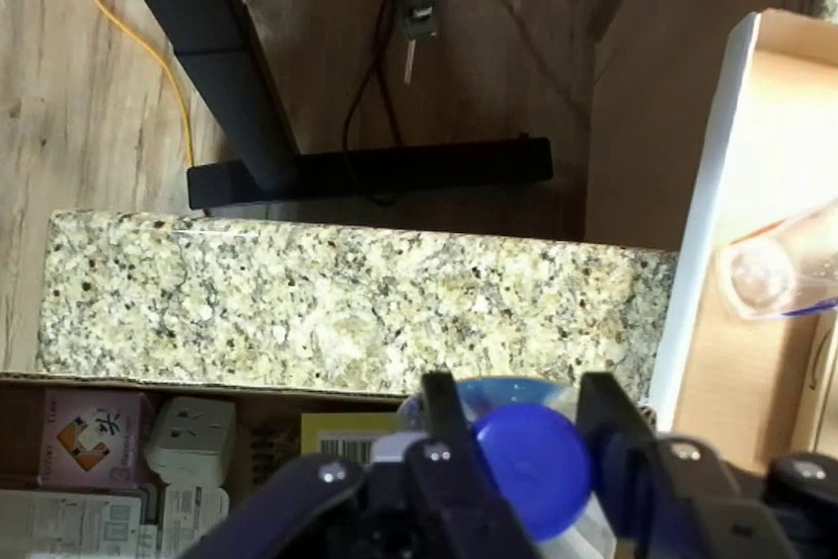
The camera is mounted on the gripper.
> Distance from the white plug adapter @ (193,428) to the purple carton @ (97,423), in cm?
~6.0 centimetres
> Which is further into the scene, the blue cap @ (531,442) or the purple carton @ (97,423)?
The purple carton is further away.
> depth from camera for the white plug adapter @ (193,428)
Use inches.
The white plug adapter @ (193,428) sits about 18.9 inches away.
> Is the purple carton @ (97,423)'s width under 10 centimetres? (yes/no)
Yes
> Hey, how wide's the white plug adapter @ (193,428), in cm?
Around 5.3 centimetres across.
